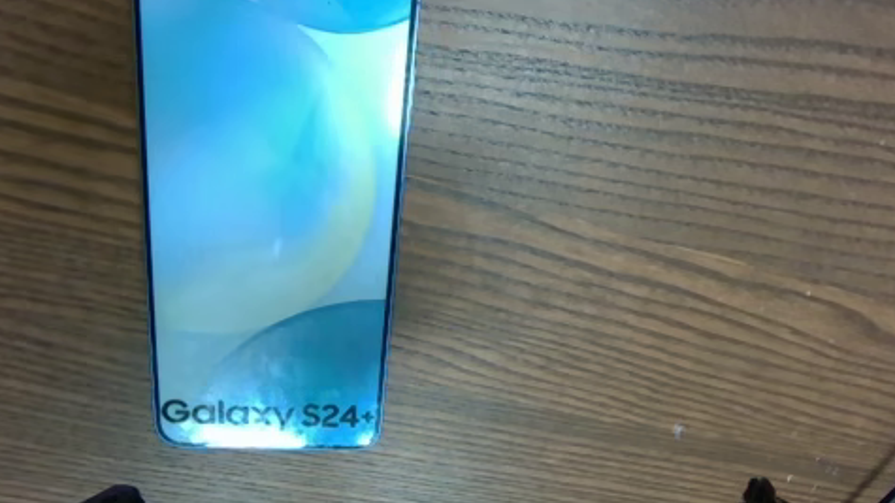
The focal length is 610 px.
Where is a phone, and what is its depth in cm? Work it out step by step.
Pixel: (274, 40)
Endpoints: (146, 206), (400, 206)
Apparent size = 400 - 146 = 254 px
True size: about 7.4 cm
Depth = focal length * true size / apparent size = 610 * 7.4 / 254 = 17.8 cm
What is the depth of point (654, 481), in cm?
25.6
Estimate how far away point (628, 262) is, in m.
0.218
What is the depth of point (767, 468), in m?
0.263
